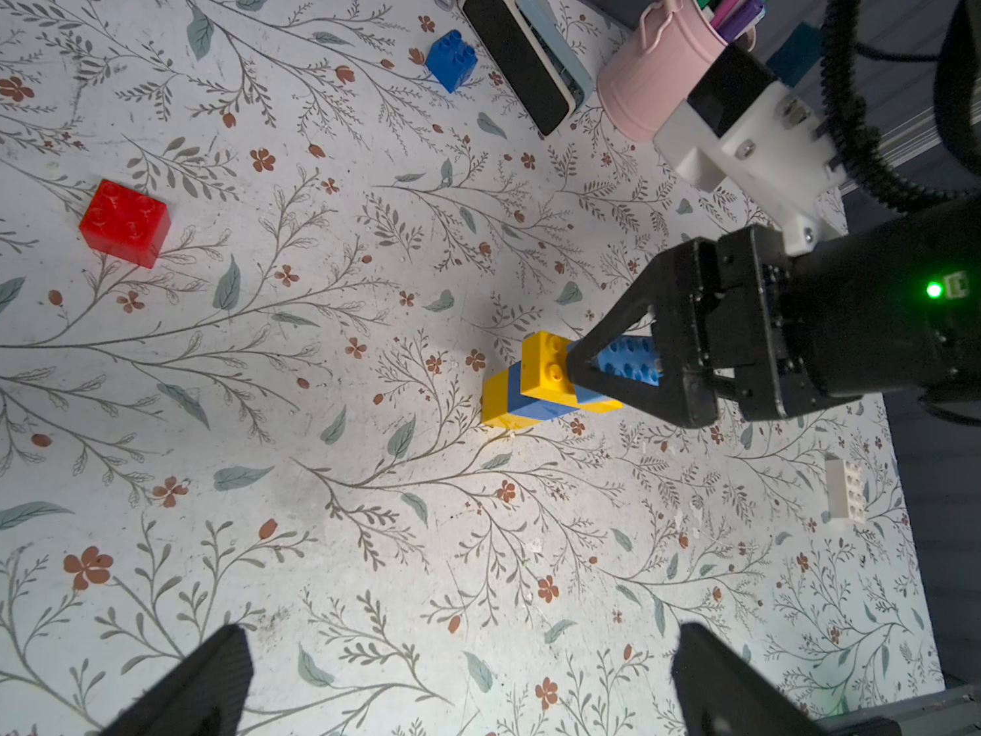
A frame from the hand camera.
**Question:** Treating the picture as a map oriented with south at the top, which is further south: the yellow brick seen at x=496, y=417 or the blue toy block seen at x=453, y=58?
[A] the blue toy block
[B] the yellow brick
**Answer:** A

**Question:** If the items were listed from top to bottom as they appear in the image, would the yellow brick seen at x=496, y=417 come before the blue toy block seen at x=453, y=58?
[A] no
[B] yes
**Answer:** A

